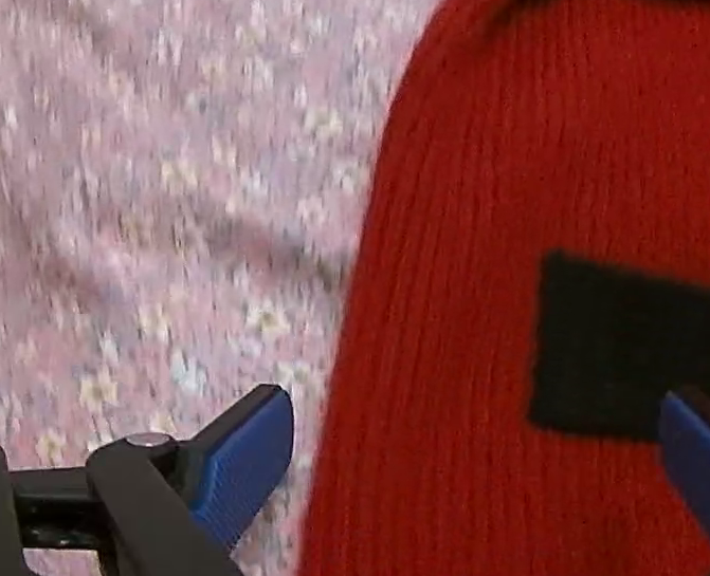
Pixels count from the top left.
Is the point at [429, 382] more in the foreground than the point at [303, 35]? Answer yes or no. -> Yes
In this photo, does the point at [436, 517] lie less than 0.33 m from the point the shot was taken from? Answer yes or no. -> Yes
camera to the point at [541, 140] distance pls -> Approximately 0.21 m
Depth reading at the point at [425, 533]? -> Approximately 0.17 m
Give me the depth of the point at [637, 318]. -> Approximately 0.19 m
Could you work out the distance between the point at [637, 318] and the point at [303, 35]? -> Approximately 0.14 m
